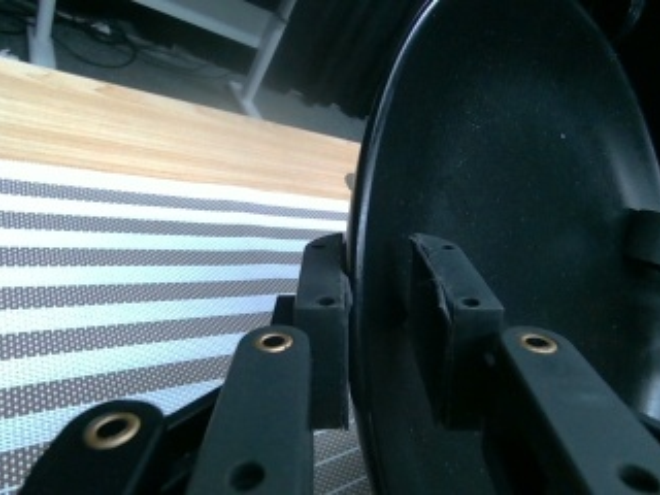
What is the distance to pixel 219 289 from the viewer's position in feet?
0.78

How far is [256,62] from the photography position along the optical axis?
1.80 meters

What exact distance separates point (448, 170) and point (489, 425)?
0.09m

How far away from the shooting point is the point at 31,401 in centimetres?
15.7

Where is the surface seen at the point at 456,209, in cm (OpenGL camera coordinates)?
(4.3, 1.3, -15.1)

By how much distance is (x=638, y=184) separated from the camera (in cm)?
21.3

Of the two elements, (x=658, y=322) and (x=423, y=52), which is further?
(x=658, y=322)

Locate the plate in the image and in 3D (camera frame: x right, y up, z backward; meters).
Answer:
(518,207), at (0.074, 0.016, -0.173)

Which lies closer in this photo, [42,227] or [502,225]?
[502,225]

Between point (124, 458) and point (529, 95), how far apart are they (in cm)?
18.3

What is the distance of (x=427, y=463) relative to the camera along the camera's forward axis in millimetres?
101

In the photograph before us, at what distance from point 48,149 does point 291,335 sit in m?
0.24

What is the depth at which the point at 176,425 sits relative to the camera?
0.206ft

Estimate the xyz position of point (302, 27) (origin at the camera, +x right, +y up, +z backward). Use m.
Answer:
(-0.126, 0.993, -2.022)

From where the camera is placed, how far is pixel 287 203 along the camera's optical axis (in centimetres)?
33.3

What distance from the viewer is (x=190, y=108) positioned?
36.1 cm

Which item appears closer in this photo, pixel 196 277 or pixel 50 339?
pixel 50 339

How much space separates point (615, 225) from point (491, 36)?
4.31 inches
